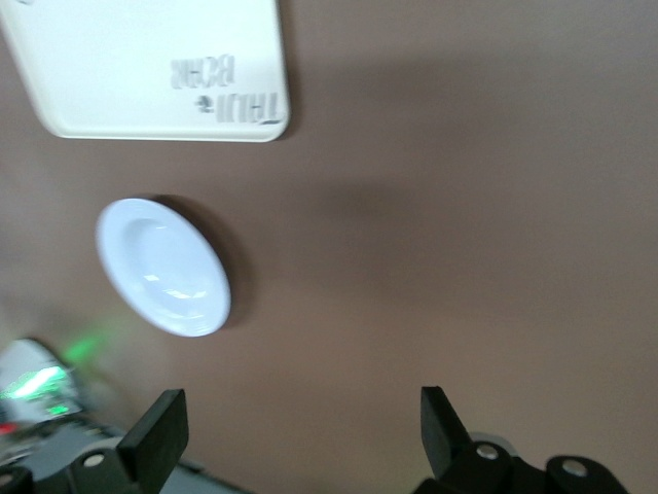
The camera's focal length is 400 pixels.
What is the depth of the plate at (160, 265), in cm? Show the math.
Actual size ≈ 22.3 cm
Opposite edges: (104, 208), (221, 326)
Apparent size = √((221 − 104)² + (326 − 208)²) = 166 px
Depth = focal length × actual size / apparent size = 400 × 22.3 / 166 = 53.7 cm
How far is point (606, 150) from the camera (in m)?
0.31
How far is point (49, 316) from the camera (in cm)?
83.3
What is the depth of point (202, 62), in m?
0.41
